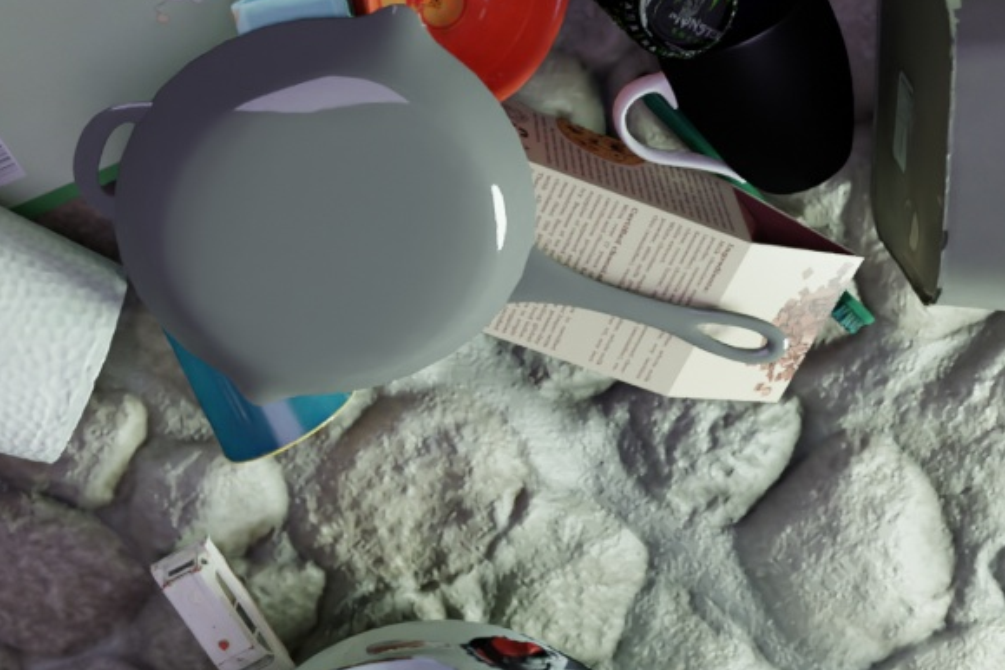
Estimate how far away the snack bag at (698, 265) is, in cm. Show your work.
Opposite edges: (520, 138), (862, 262)
Real size ≈ 18.5 cm
Size in the image = √((862 − 520)² + (262 − 138)²) = 364 px
Focal length ≈ 1590 px
Depth = focal length × real size / size in the image = 1590 × 18.5 / 364 = 80.8 cm
